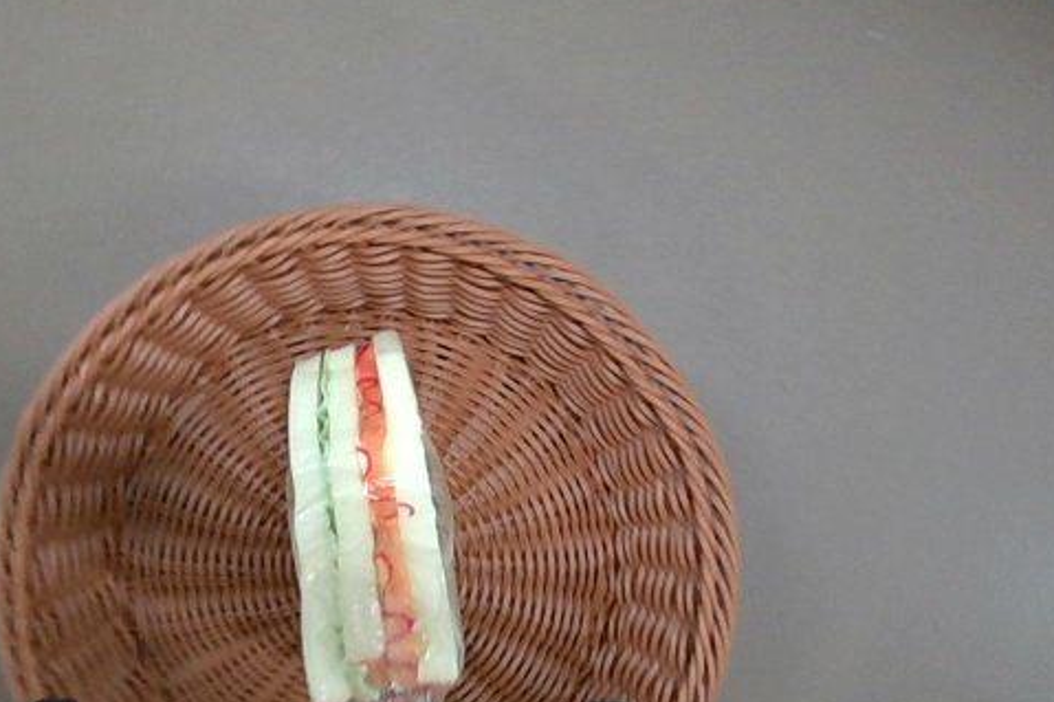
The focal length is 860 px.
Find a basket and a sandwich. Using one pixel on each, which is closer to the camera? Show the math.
Basket: at (133, 564), depth: about 37.4 cm
Sandwich: at (370, 542), depth: about 28.3 cm
Comparison: 28.3 < 37.4
Closer to the camera: sandwich
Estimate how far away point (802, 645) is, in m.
0.40
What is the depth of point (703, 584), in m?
0.33
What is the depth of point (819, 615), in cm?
39.7
